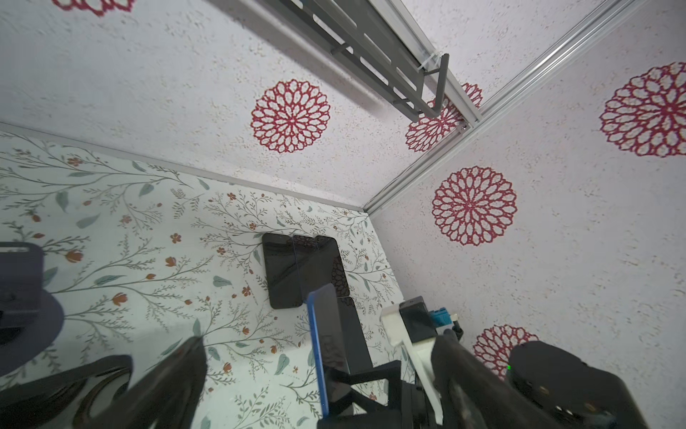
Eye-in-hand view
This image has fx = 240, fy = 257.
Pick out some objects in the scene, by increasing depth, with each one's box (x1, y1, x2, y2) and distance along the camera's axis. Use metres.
1. gray metal rack: [264, 0, 449, 122], 0.302 m
2. black smartphone: [337, 296, 373, 374], 0.481 m

